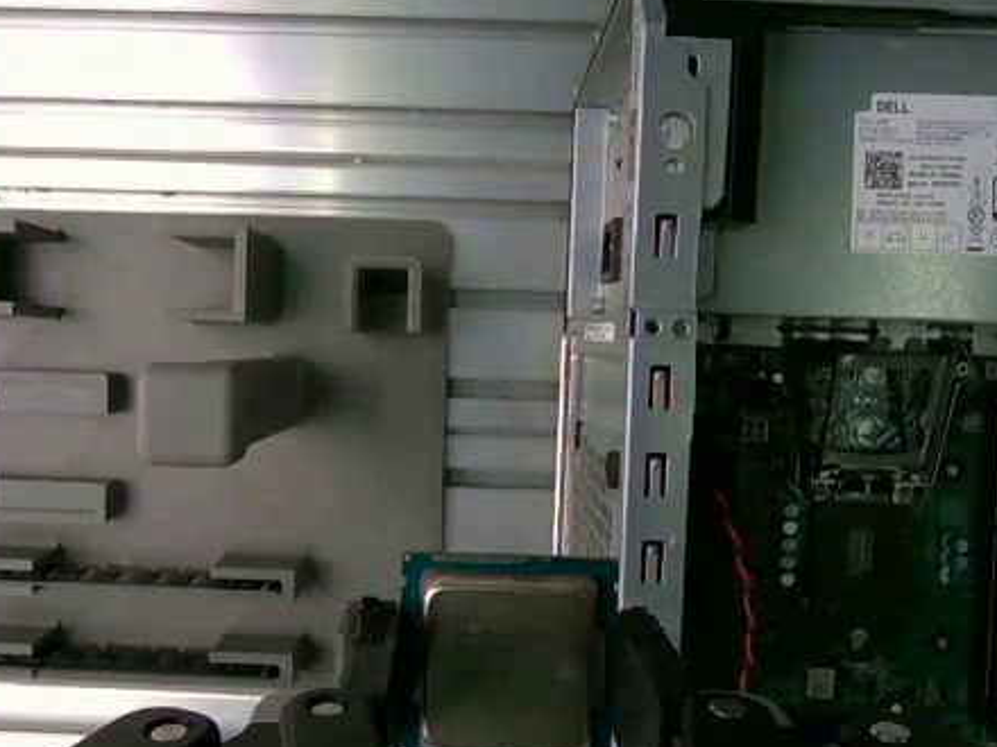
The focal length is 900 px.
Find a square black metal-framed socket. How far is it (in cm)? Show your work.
Location: (889, 406)
Opposite edges: (828, 410), (946, 413)
Apparent span = √((946 − 828)² + (413 − 410)²) = 118 px
True span ≈ 4.9 cm
Distance = focal length × true span ÷ apparent span = 900 × 4.9 ÷ 118 = 37.4 cm
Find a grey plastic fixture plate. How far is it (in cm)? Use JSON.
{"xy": [96, 460], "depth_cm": 39.5}
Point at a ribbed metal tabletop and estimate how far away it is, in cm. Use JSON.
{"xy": [207, 73], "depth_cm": 39.8}
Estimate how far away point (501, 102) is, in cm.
39.6
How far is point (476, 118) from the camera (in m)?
0.396
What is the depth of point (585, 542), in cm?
29.8
